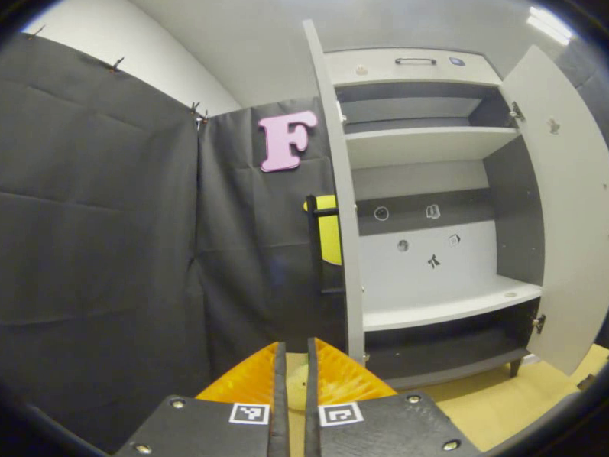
For the surface at (422, 69) versus the surface at (145, 186), the deeper object is the surface at (145, 186).
The surface at (290, 326) and the surface at (145, 186) are 871 mm apart.
Seen from the camera, the surface at (380, 46) lies at a depth of 414 mm.
